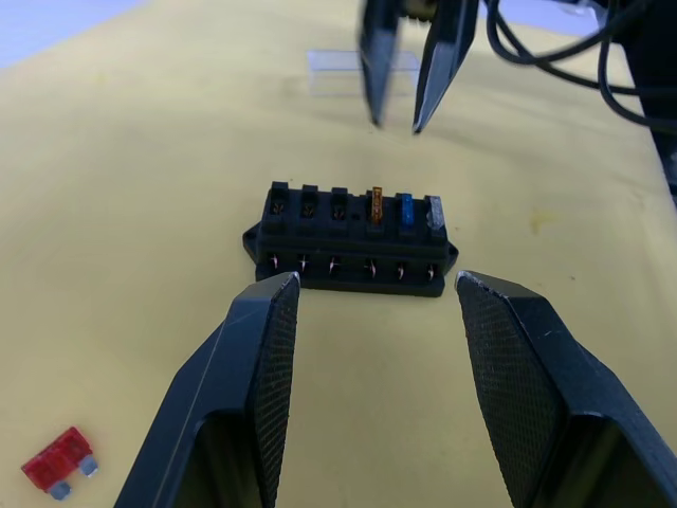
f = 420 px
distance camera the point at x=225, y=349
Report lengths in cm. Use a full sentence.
The point at x=225, y=349 sits 7 cm from the camera.
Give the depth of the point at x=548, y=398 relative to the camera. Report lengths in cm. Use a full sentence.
The camera sees the point at x=548, y=398 at a depth of 6 cm.
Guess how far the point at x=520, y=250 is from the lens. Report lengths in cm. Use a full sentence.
The camera sees the point at x=520, y=250 at a depth of 24 cm.
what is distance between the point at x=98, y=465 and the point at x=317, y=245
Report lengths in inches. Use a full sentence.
The 3D distance between the point at x=98, y=465 and the point at x=317, y=245 comes to 5 in.
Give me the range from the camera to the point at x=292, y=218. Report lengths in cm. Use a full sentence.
The point at x=292, y=218 lies at roughly 20 cm from the camera.
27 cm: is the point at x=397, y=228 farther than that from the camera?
no
